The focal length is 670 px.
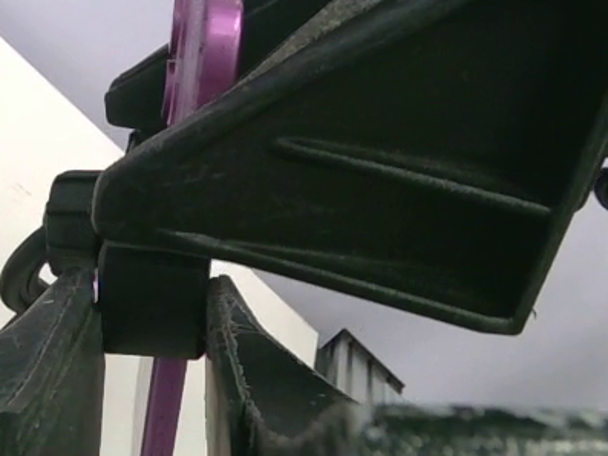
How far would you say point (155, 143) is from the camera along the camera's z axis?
118 mm

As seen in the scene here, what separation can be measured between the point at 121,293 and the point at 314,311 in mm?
621

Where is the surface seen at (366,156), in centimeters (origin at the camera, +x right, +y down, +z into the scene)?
(1.0, -1.3, 12.1)

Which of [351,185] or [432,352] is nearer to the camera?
[351,185]

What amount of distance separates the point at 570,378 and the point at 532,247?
694 millimetres

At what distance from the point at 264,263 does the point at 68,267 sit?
0.192 feet

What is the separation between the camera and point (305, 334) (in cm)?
68.6

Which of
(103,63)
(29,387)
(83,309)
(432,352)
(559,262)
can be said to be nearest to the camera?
(29,387)

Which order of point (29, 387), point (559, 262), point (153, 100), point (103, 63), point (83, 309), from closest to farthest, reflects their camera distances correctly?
point (29, 387), point (83, 309), point (153, 100), point (103, 63), point (559, 262)

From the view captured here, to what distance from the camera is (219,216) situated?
0.403 ft

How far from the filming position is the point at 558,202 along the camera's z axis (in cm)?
12.1

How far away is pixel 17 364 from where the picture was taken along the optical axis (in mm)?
85

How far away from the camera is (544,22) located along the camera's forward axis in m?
0.116

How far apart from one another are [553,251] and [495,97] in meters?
0.028

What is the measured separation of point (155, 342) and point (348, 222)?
0.045 meters

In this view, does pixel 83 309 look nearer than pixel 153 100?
Yes

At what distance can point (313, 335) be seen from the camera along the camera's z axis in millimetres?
694

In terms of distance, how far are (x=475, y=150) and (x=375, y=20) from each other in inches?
1.15

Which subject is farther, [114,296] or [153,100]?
[153,100]

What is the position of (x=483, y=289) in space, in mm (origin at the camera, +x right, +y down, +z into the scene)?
(31, 11, 128)

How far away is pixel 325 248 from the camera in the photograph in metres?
0.127

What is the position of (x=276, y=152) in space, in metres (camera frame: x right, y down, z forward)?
(-0.005, -0.013, 0.119)

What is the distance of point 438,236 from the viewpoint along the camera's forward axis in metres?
0.127
